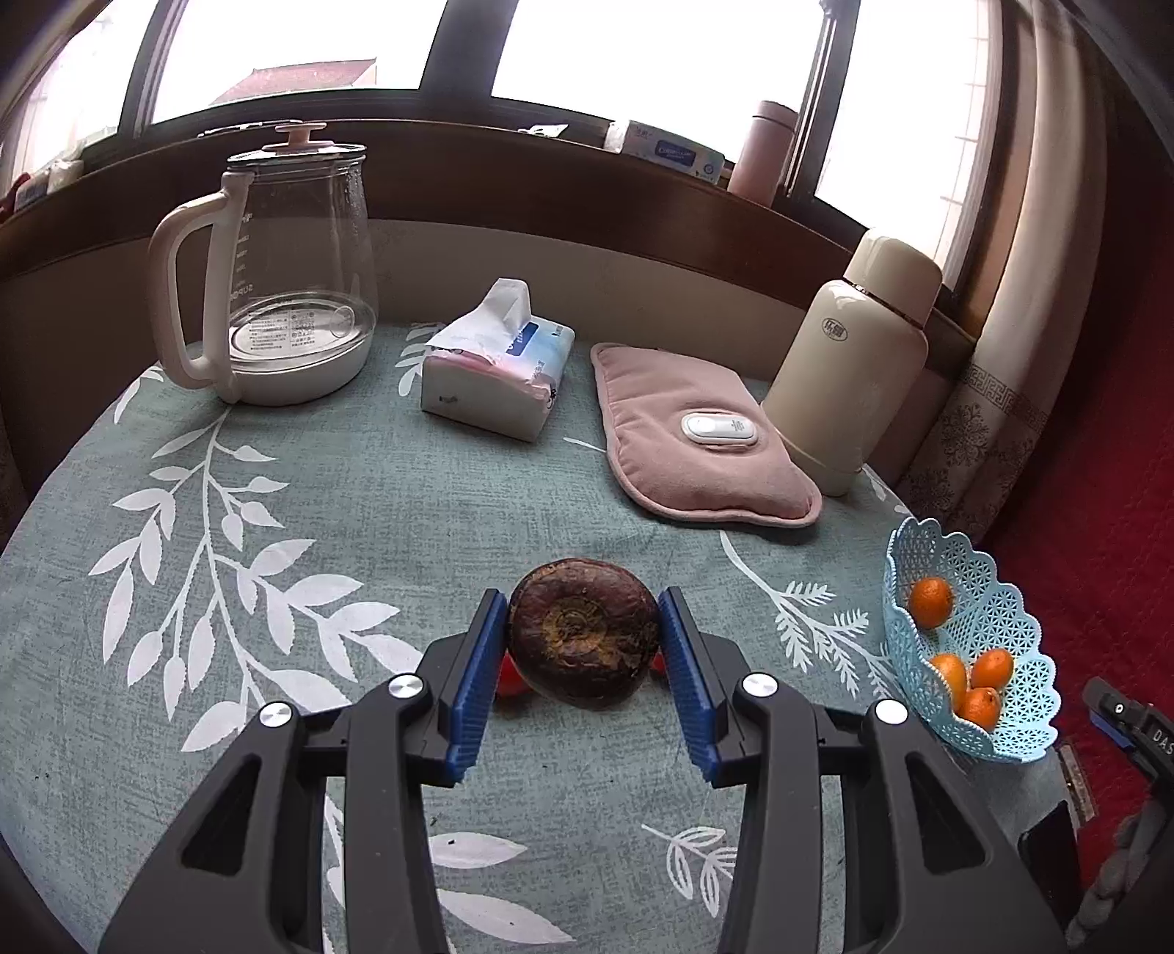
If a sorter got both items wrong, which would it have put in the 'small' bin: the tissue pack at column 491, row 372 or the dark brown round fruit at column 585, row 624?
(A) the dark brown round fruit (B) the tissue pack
B
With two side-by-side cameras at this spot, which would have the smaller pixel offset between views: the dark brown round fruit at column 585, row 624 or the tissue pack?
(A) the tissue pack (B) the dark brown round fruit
A
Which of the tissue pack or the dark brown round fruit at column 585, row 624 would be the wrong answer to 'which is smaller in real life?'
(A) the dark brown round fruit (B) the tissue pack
B
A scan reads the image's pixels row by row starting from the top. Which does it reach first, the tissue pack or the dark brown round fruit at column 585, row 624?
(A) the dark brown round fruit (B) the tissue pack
B
